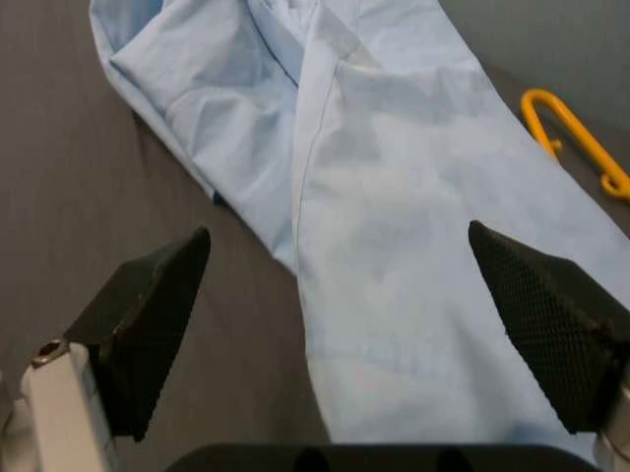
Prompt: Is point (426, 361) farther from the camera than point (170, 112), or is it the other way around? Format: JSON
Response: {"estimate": "point (170, 112)"}

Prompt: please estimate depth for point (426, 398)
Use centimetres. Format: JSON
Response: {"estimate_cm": 16.8}

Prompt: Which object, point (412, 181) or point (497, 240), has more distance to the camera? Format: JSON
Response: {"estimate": "point (412, 181)"}

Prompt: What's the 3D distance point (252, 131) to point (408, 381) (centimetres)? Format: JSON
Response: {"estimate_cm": 19.1}

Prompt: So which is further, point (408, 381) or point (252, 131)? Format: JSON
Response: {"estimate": "point (252, 131)"}

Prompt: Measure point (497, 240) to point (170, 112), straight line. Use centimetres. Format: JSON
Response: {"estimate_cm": 26.3}

